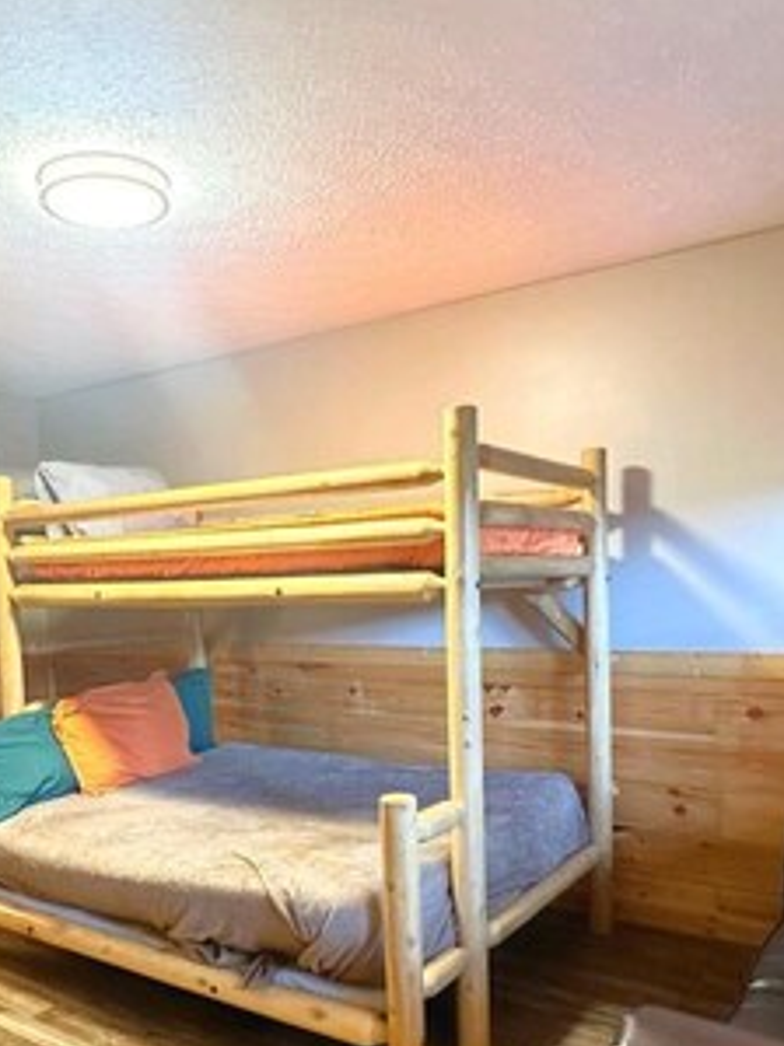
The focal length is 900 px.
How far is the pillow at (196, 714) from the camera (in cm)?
390.4
